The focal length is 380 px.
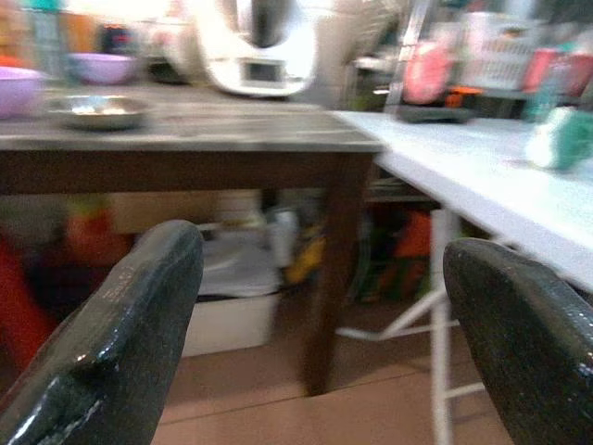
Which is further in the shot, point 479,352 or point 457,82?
point 457,82

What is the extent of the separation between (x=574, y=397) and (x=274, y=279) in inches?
38.72

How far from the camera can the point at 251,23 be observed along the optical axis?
929 millimetres

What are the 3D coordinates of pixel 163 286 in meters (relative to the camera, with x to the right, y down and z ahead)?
(-0.026, 0.013, 0.073)

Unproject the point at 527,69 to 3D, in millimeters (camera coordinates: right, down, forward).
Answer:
(681, -453, 1105)

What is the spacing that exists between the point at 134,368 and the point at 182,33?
1157 millimetres

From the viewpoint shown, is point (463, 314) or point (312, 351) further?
point (312, 351)

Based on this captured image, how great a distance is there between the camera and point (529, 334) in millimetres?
68

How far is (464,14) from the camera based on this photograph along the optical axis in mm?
1023

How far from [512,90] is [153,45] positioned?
1.05 meters

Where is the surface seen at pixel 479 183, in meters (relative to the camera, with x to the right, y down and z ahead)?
(0.253, -0.054, 0.523)

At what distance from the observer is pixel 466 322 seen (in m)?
0.09

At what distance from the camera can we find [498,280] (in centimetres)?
7.8

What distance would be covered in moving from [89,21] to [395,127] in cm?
81.9

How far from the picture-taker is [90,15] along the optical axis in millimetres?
987

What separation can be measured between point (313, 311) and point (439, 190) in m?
0.45

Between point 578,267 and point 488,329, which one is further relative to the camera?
point 578,267

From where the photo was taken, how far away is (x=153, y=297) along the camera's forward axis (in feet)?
0.23

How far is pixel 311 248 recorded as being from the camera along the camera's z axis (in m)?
1.12

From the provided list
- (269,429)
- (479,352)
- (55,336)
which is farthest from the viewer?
(269,429)

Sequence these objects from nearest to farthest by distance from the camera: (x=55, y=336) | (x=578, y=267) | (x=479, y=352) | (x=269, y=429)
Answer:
(x=55, y=336)
(x=479, y=352)
(x=578, y=267)
(x=269, y=429)

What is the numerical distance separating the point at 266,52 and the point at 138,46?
37.5 centimetres

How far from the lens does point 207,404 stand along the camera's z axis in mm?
948
